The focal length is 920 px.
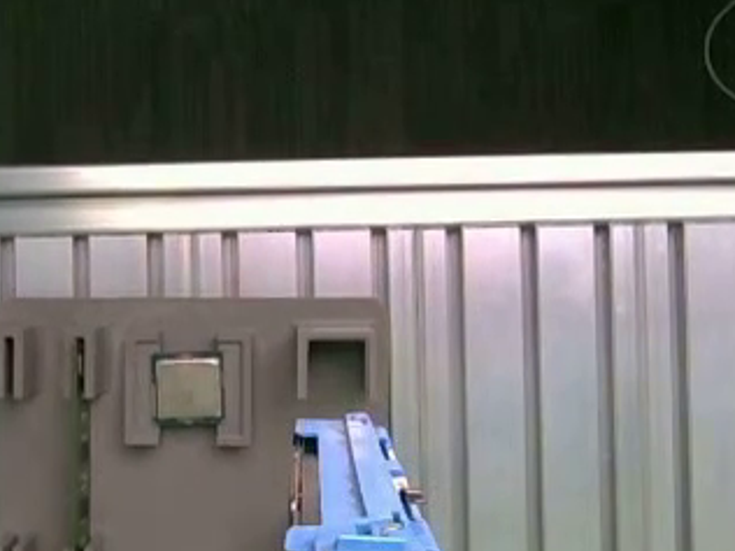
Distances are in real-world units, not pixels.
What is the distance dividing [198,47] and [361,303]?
905 millimetres

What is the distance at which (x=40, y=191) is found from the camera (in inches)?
18.78

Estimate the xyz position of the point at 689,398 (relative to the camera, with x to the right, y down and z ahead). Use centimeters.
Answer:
(17.1, 6.5, 50.6)

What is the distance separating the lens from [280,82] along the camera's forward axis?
51.20 inches

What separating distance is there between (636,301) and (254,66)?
905 millimetres

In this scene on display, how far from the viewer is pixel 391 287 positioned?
49.3cm

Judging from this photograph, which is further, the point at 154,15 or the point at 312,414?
the point at 154,15

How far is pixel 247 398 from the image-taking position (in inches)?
18.57

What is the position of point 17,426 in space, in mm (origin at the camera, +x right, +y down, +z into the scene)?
(-183, 79, 471)

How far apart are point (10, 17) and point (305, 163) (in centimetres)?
96.3

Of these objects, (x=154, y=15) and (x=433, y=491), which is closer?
(x=433, y=491)

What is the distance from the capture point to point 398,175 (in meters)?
0.493

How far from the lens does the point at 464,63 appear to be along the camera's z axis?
1.324m

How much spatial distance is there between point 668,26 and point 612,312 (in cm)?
98.1

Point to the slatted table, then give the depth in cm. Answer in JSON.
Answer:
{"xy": [678, 442], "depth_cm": 50.5}

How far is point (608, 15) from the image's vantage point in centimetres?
134.4

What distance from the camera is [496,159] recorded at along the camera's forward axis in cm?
49.7
